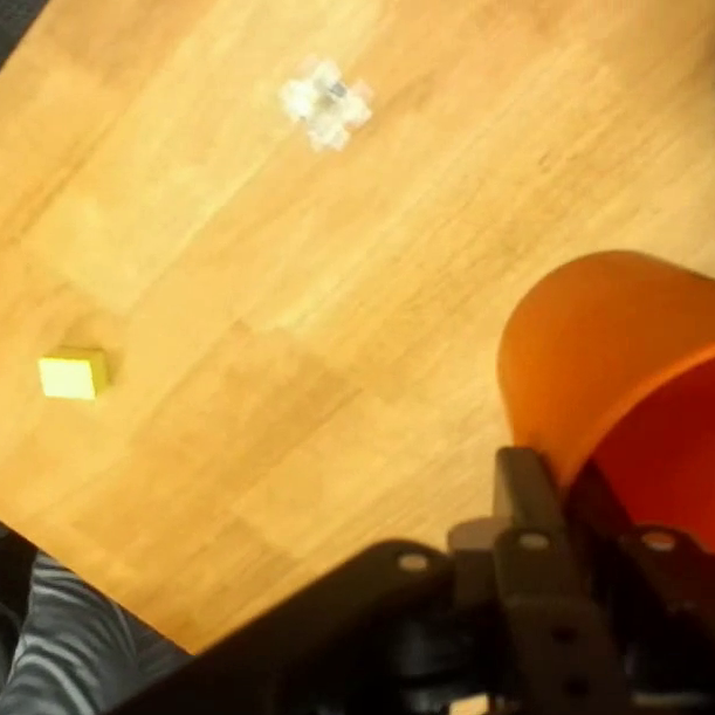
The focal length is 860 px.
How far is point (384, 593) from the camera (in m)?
0.113
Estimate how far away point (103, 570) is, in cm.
70.0
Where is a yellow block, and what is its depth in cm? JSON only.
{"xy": [74, 375], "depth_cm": 57.2}
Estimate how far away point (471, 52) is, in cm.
48.1
